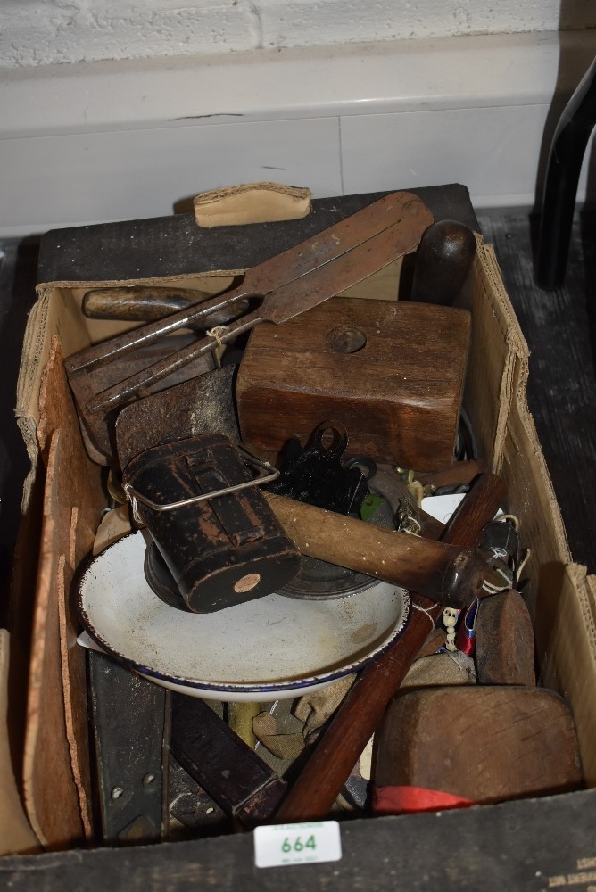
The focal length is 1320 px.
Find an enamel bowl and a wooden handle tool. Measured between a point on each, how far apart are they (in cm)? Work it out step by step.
Enamel bowl: at (234, 634), depth ~ 85.7 cm
Wooden handle tool: at (380, 679), depth ~ 82.1 cm
Difference in the image plane ~ 9.5 cm
Depth difference = 85.7 - 82.1 = 3.6 cm
Straight-line distance = sqrt(difference in the image plane**2 + depth difference**2) = sqrt(9.5**2 + 3.6**2) = 10.2 cm
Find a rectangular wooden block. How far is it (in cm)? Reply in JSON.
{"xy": [360, 379], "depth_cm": 91.5}
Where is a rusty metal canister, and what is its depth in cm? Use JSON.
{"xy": [211, 524], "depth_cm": 80.1}
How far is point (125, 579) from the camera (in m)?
0.875
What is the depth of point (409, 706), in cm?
79.3
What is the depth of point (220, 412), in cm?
95.9
